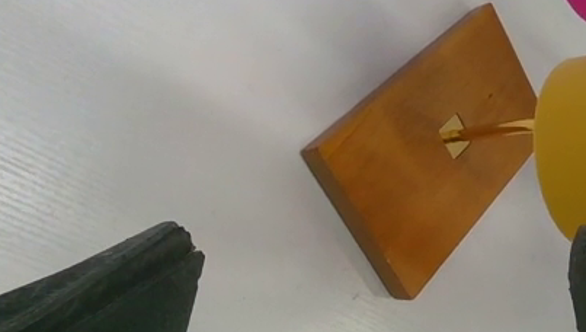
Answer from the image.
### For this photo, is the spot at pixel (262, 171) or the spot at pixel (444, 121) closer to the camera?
the spot at pixel (262, 171)

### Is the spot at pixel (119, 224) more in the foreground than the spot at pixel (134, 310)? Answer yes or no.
no

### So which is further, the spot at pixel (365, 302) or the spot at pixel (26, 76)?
the spot at pixel (365, 302)

